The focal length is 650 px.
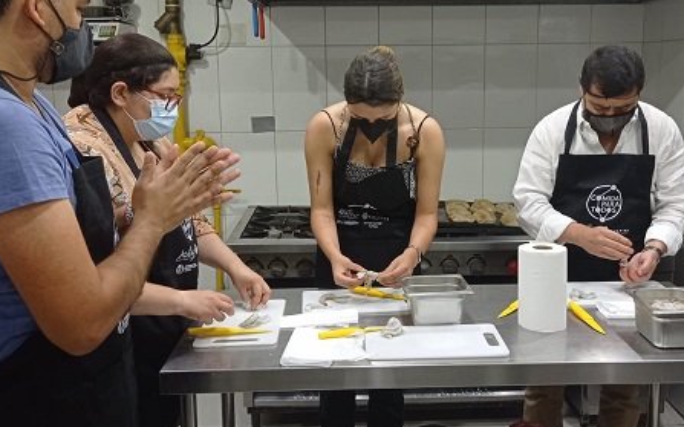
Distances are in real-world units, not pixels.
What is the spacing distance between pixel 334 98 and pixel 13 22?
2135mm

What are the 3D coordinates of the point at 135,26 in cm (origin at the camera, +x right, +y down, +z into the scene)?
(-95, -86, 298)

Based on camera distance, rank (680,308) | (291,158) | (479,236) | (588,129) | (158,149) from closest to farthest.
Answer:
1. (680,308)
2. (158,149)
3. (588,129)
4. (479,236)
5. (291,158)

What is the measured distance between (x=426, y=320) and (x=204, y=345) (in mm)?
515

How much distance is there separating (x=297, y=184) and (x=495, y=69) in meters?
1.09

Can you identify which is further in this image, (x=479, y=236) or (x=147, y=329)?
(x=479, y=236)

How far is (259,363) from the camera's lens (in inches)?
54.2

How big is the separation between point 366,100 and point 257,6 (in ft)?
3.55

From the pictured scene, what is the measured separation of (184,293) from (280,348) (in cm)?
24

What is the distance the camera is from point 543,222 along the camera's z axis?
1.92 metres

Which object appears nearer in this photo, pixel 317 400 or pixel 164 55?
pixel 164 55

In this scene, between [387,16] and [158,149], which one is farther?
[387,16]

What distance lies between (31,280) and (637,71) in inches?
65.3

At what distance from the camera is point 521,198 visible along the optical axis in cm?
202

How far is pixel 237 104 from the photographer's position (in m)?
3.07

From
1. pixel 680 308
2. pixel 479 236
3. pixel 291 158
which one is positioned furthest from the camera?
pixel 291 158

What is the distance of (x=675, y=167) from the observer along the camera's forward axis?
1968 mm

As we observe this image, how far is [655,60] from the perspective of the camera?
112 inches

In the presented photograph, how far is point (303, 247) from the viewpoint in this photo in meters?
2.52

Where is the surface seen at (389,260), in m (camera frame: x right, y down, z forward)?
(0.16, 0.15, 2.12)

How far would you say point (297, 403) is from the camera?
8.94 ft

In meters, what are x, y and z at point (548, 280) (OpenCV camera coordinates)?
(0.48, 0.16, 1.48)

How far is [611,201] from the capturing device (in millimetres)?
1982
